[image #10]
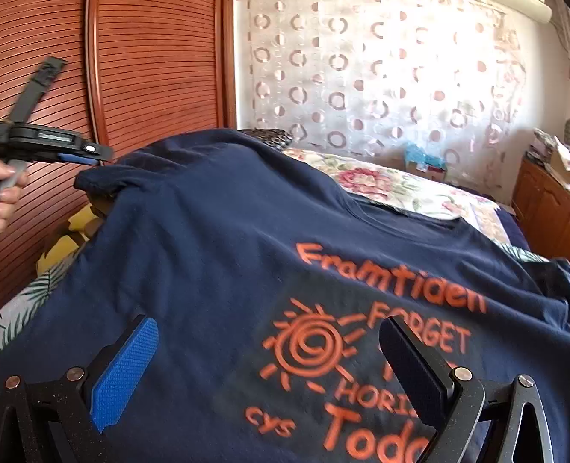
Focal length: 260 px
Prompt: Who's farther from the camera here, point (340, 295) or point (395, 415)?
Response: Point (340, 295)

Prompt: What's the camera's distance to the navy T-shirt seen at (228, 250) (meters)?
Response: Approx. 0.302 m

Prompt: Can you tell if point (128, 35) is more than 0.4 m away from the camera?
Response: Yes

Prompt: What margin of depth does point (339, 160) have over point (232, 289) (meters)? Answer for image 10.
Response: Approx. 1.124 m

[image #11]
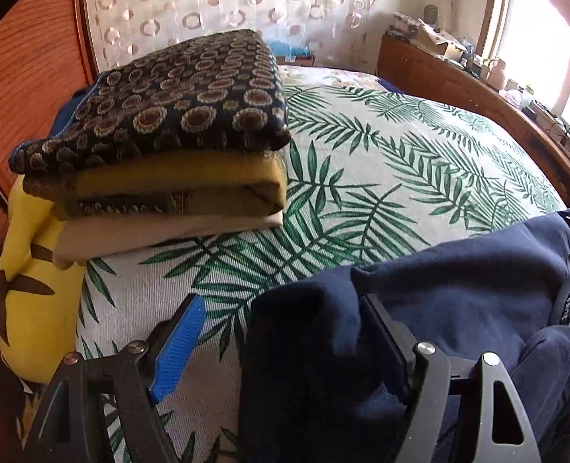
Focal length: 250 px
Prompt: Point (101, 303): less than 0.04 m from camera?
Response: No

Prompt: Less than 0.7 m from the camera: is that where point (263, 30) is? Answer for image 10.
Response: No

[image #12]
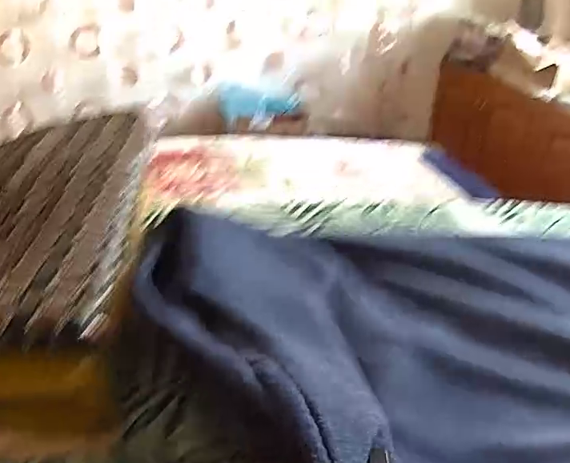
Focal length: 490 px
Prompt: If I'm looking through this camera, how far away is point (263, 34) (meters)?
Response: Approx. 1.936 m

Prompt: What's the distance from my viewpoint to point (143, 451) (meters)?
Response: Approx. 0.193 m

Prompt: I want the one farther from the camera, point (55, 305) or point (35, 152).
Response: Point (35, 152)

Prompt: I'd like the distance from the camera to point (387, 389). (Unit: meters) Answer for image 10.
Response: Approx. 0.181 m

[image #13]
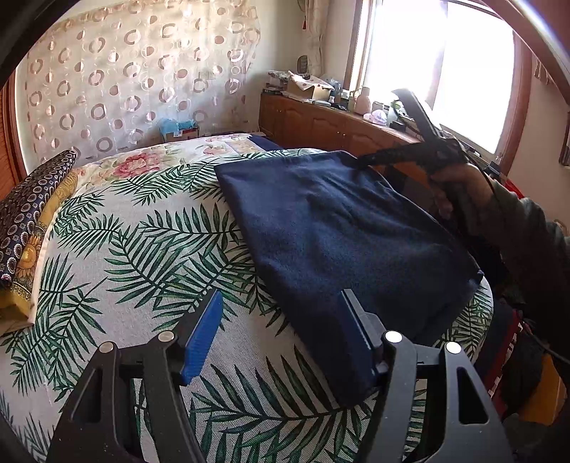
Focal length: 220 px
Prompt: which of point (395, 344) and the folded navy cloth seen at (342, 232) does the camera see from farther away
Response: The folded navy cloth seen at (342, 232)

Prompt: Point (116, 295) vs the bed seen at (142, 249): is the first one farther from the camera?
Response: No

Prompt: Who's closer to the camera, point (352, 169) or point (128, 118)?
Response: Point (352, 169)

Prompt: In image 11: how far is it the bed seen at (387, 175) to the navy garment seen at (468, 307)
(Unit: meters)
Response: Approx. 0.124 m

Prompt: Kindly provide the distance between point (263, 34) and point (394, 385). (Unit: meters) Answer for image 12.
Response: Approx. 1.933 m

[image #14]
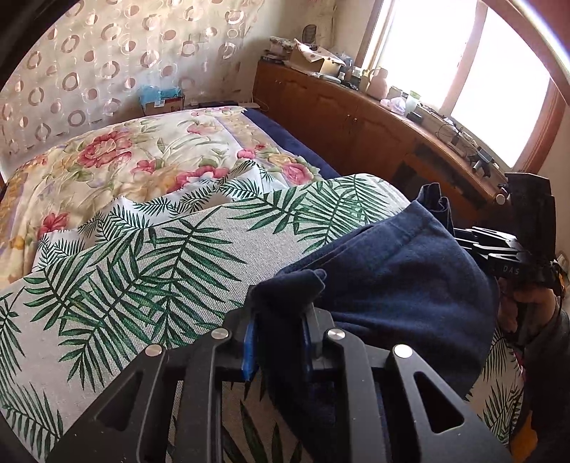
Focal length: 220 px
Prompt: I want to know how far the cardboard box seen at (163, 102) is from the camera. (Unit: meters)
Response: Approx. 1.116 m

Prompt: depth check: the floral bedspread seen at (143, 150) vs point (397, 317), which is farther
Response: The floral bedspread seen at (143, 150)

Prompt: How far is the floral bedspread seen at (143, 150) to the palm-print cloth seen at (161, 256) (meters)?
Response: Approx. 0.728 m

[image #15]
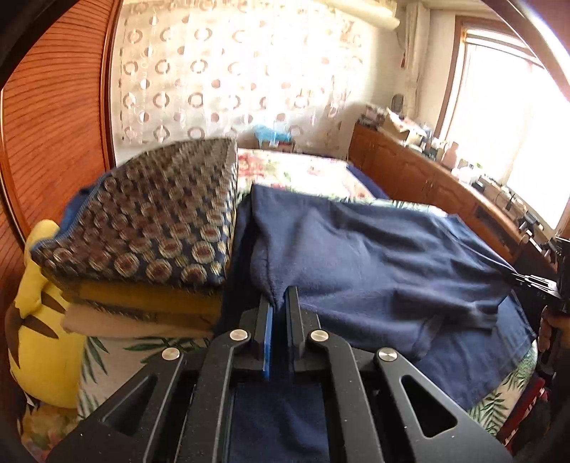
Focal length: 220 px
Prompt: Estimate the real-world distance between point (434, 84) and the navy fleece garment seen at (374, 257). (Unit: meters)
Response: Approx. 2.151 m

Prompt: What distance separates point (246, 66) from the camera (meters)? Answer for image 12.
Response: Approx. 1.972 m

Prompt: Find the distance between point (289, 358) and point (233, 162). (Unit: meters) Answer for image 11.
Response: Approx. 0.093 m

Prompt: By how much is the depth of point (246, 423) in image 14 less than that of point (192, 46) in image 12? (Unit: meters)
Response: 1.785 m

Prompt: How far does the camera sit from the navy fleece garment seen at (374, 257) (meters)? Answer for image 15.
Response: Approx. 0.254 m

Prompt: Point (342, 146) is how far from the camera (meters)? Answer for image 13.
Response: Approx. 1.361 m

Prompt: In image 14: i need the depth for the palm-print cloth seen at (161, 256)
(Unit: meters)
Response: Approx. 0.143 m

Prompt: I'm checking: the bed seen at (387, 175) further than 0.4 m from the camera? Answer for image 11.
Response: No

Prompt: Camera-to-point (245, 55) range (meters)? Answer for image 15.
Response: Approx. 1.308 m

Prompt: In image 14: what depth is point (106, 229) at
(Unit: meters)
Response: Approx. 0.370 m

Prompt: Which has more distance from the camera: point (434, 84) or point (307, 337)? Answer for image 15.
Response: Point (434, 84)

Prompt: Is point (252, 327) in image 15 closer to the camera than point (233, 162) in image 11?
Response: Yes

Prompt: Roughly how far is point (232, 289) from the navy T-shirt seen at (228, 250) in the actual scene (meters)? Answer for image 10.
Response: Approx. 0.051 m

